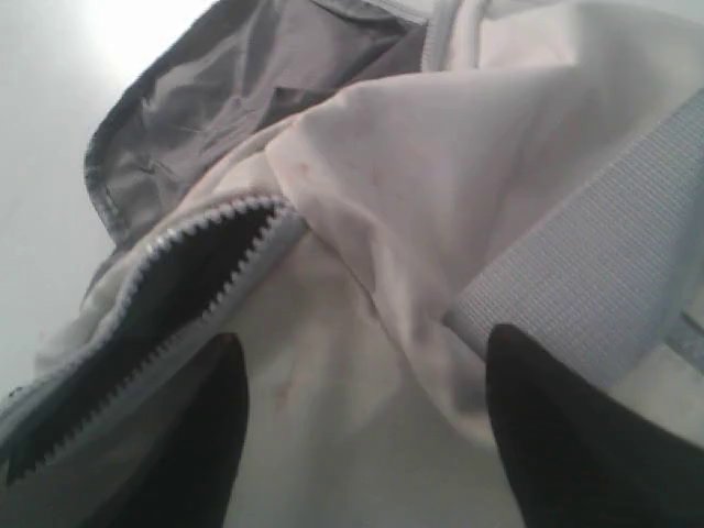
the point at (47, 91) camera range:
434 millimeters
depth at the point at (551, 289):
135 millimeters
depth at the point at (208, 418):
96 millimeters
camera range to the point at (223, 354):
105 millimeters
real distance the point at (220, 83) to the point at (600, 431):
309 millimeters
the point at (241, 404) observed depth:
115 millimeters
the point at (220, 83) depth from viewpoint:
335 millimeters
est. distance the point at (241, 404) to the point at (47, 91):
415 millimeters
